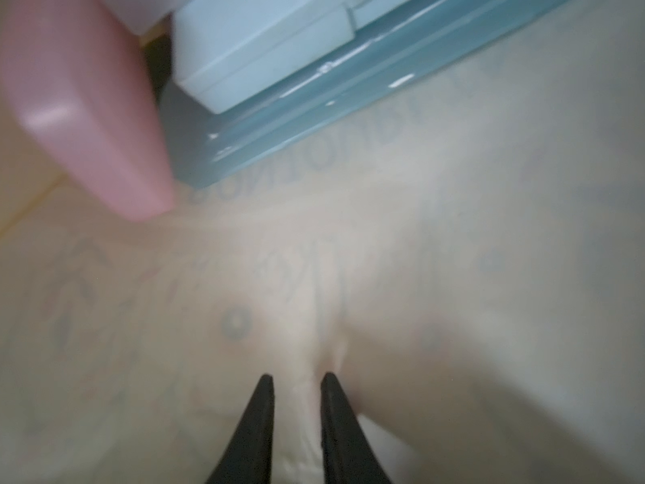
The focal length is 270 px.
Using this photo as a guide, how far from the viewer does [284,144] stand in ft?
0.395

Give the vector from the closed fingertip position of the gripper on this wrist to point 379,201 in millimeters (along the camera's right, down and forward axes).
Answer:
(29, -64, 13)

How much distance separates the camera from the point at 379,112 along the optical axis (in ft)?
0.365

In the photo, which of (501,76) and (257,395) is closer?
(257,395)

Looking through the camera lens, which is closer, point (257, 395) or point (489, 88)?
point (257, 395)

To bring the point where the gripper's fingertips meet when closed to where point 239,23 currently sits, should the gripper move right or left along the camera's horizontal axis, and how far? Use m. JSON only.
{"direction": "left", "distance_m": 0.022}

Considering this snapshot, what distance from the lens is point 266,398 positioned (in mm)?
81

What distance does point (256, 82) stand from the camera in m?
0.107

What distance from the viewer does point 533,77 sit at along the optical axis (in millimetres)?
100

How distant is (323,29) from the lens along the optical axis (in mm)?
97

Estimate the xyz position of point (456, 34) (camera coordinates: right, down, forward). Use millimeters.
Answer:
(50, -73, 105)

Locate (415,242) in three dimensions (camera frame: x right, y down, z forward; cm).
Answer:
(3.4, 0.0, 10.5)

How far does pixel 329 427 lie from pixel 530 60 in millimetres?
132

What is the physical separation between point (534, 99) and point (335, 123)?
7.0 centimetres

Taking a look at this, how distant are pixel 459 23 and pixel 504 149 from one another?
1.89 inches

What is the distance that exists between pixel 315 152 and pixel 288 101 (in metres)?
0.023

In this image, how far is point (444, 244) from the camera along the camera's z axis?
0.102 m

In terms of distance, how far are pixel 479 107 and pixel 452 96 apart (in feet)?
0.033

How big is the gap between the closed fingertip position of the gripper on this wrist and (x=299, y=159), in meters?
0.087

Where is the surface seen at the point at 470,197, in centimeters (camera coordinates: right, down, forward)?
(5.2, -1.5, 10.0)

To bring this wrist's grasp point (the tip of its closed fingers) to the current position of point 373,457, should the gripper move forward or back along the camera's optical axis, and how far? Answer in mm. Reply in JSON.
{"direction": "back", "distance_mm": 33}

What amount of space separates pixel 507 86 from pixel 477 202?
0.132 ft

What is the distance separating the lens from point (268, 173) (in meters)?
0.122

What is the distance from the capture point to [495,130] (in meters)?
0.100

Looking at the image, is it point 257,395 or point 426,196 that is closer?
point 257,395
